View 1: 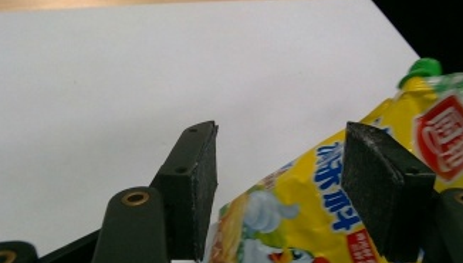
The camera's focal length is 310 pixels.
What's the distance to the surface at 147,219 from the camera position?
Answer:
about 6.5 cm
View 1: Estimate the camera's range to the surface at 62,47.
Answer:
about 27.3 cm
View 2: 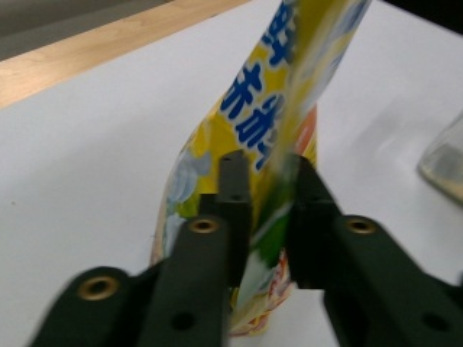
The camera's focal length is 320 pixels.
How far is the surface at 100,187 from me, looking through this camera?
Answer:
about 21.0 cm
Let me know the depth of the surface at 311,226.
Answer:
about 8.0 cm
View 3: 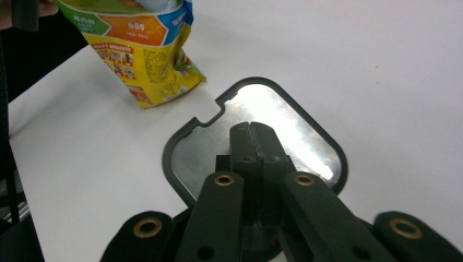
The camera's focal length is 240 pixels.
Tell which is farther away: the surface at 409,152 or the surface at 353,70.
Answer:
the surface at 353,70
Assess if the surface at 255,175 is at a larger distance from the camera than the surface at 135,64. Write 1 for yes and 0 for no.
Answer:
0
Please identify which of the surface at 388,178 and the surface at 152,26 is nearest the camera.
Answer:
the surface at 388,178
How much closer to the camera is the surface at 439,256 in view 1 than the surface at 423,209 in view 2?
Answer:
18.0 cm
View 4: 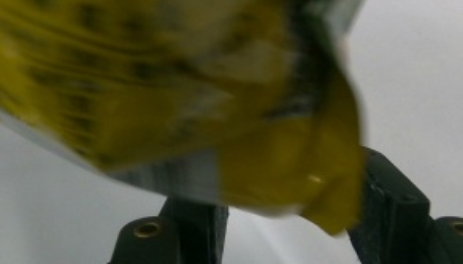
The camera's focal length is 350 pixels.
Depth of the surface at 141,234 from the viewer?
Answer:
about 7.0 cm
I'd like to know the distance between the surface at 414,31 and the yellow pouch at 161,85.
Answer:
about 27.5 cm
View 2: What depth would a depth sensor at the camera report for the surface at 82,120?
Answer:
about 24.4 cm
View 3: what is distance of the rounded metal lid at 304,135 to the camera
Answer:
about 22.8 cm
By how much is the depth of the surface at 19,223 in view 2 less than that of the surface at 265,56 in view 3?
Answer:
11.9 cm
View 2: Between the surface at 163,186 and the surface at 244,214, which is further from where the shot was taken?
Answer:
the surface at 163,186
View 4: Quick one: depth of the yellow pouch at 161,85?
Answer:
about 5.0 cm
